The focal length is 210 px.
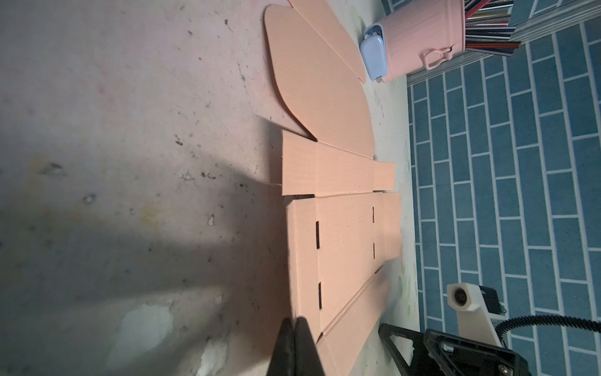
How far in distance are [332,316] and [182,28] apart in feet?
0.646

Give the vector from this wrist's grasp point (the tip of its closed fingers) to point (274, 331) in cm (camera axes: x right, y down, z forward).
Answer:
(-1.0, 2.2, 3.7)

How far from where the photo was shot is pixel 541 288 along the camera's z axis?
1.540 feet

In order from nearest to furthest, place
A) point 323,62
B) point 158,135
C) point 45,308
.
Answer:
point 45,308, point 158,135, point 323,62

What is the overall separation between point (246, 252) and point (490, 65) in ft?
2.627

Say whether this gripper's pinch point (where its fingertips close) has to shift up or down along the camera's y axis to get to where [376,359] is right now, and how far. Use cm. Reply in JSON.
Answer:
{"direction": "down", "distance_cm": 13.6}

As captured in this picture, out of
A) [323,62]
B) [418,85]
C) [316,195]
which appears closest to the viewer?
[316,195]

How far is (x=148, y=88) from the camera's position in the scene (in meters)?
0.084

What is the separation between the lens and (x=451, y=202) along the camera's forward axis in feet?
1.923

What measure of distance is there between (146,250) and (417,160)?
2.404 feet

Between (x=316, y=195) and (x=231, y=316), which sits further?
(x=316, y=195)

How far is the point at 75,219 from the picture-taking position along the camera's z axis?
0.217 feet

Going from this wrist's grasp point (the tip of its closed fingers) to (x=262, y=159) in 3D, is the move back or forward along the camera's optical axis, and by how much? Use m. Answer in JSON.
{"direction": "forward", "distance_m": 0.037}

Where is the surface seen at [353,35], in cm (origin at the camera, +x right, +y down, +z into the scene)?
(8.2, -21.0, 28.0)

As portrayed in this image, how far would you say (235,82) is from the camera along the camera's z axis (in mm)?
119

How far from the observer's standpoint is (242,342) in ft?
0.366

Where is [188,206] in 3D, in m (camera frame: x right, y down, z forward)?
(-0.046, 0.000, 0.094)

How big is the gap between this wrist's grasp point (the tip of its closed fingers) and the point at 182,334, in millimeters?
46

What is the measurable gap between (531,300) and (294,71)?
693 mm

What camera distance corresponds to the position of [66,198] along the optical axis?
2.56 inches

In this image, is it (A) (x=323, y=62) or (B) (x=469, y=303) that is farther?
(B) (x=469, y=303)

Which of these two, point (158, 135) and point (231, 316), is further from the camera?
point (231, 316)

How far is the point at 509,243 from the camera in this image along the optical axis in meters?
0.507

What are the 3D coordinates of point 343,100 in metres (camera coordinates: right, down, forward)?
(0.056, -0.106, 0.228)

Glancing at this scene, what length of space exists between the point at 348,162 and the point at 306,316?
0.135 meters

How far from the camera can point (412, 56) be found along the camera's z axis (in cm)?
33.7

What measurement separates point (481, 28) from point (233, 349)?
20.31 inches
